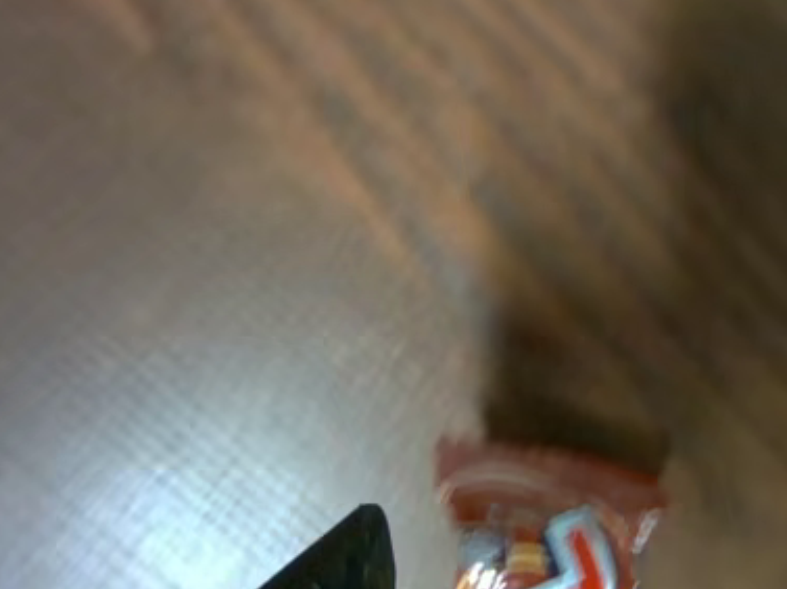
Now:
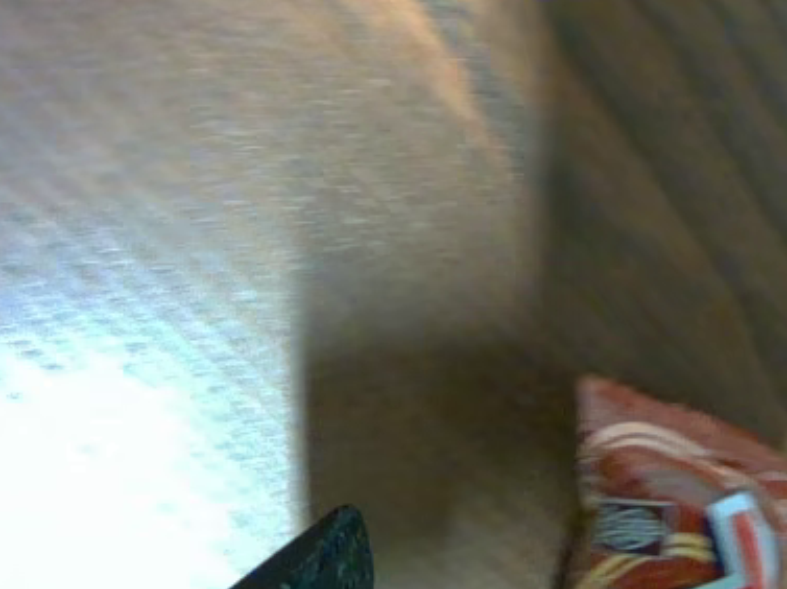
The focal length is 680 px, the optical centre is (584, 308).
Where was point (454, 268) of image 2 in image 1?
[398, 366]
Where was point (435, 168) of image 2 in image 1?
[381, 294]
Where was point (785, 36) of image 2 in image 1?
[657, 163]
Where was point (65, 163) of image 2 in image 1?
[131, 315]
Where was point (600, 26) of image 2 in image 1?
[501, 176]
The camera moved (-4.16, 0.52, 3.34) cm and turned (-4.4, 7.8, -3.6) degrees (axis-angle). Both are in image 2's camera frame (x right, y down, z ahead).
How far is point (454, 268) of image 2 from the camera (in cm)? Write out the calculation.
Match in image 1: (398, 366)
Lens distortion: small
Corrected for the turn = (398, 366) rotated by (4.4, -7.8, 3.6) degrees = (293, 300)
Shift in x = 293 - 454 = -161 px
Pixels from centre = 293 - 584 = -291 px
Depth = (focal length * move right - pixels from centre * move ahead) / shift = (680 * (-4.16) - (-291) * 3.34) / (-161) = (-2828.8 - (-971.94)) / (-161) = -1856.86 / (-161) = 11.5 cm
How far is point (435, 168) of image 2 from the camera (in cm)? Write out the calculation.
Match in image 1: (381, 294)
Lens distortion: small
Corrected for the turn = (381, 294) rotated by (4.4, -7.8, 3.6) degrees = (277, 223)
Shift in x = 277 - 435 = -158 px
Pixels from centre = 277 - 584 = -307 px
Depth = (focal length * move right - pixels from centre * move ahead) / shift = (680 * (-4.16) - (-307) * 3.34) / (-158) = (-2828.8 - (-1025.38)) / (-158) = -1803.42 / (-158) = 11.4 cm
